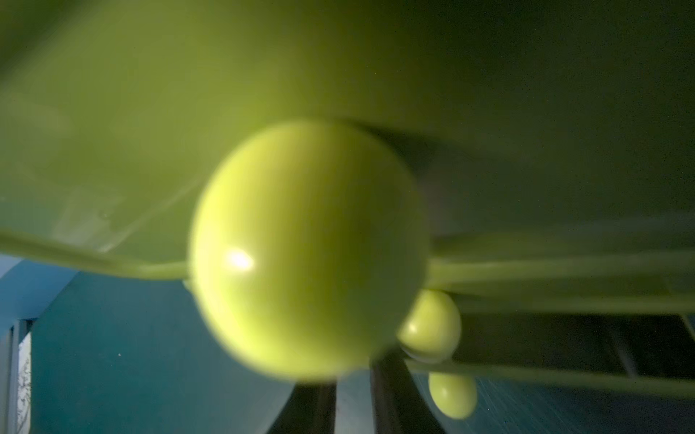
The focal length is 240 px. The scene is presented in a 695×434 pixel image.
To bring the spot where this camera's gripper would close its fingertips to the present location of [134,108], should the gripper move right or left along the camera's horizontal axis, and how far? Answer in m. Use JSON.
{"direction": "left", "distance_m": 0.040}

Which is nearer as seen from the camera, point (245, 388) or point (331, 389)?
point (331, 389)

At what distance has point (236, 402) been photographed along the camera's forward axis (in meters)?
0.217

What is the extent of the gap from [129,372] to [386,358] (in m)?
0.365

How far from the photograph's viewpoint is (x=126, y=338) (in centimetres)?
31.6

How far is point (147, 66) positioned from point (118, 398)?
39.4cm

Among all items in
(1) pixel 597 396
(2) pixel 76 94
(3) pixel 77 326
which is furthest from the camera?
(3) pixel 77 326

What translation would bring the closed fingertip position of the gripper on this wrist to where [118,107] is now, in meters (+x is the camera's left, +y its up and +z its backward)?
(0.043, 0.067, 0.054)

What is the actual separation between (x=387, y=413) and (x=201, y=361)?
0.265 m

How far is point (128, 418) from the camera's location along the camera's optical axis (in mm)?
256

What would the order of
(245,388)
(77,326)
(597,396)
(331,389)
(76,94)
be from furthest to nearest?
(77,326), (245,388), (597,396), (331,389), (76,94)

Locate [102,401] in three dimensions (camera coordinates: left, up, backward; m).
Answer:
(0.283, -0.206, -0.282)

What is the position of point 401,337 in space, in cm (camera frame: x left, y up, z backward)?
(-2.4, -5.1, -10.7)

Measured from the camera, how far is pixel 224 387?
0.228 meters

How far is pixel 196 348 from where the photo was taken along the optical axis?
0.262 metres

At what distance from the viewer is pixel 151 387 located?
10.31 inches

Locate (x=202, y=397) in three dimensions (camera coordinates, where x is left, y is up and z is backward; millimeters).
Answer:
(137, -165, -232)

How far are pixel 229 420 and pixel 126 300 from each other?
0.879 ft

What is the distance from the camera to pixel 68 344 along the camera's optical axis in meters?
0.365

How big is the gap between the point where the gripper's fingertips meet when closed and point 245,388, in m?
0.185

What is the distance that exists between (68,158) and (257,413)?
9.21 inches

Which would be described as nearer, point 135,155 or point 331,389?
point 135,155

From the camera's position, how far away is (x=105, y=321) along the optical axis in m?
0.354

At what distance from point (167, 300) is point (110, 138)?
1.168 feet

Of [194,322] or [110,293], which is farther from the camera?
[110,293]

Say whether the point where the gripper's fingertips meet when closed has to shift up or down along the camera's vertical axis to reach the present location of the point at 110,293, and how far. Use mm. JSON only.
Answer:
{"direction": "down", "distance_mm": 69}

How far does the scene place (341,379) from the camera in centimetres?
19.0
